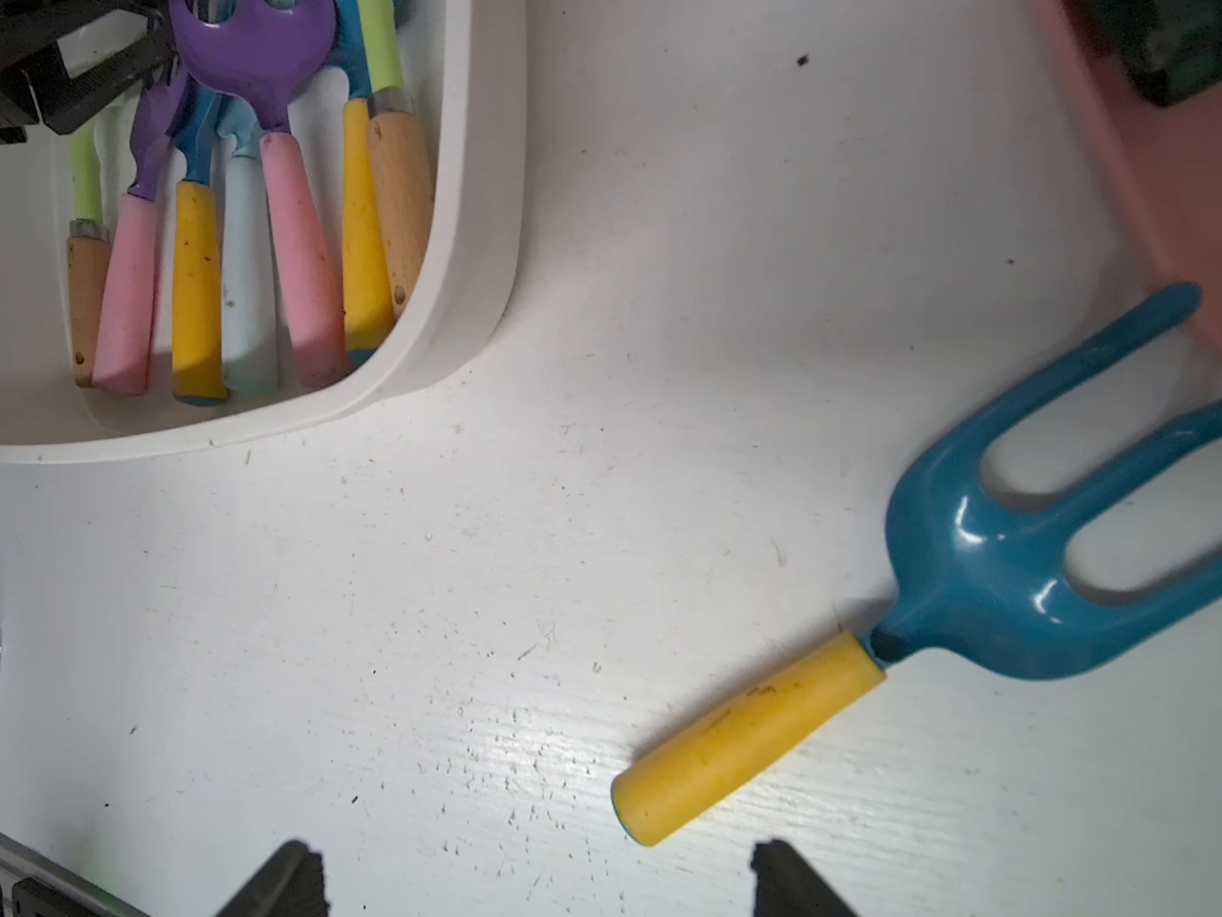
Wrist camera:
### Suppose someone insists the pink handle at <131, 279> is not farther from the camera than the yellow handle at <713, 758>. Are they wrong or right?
wrong

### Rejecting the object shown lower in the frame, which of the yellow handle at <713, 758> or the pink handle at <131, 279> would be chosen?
the pink handle

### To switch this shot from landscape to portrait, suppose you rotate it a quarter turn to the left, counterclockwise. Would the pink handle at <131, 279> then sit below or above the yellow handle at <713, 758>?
below

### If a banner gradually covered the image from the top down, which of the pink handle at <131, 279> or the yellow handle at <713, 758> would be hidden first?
the pink handle

